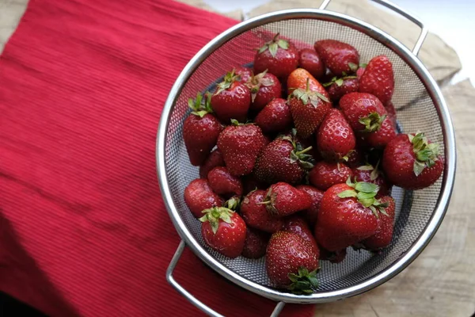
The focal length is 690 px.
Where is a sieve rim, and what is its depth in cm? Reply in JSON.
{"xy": [381, 40], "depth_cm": 48.9}
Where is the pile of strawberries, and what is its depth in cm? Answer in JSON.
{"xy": [302, 158], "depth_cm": 45.1}
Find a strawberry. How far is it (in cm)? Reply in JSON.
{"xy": [200, 130], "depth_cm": 45.8}
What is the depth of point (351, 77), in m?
0.478
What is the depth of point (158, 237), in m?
0.505
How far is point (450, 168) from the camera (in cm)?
45.8
